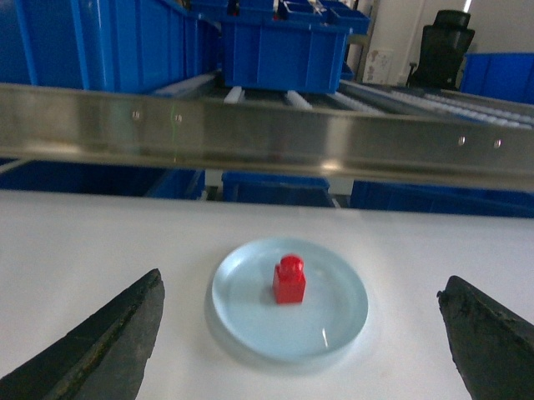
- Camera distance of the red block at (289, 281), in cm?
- about 37.8 cm
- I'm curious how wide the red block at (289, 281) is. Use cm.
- about 3.6 cm
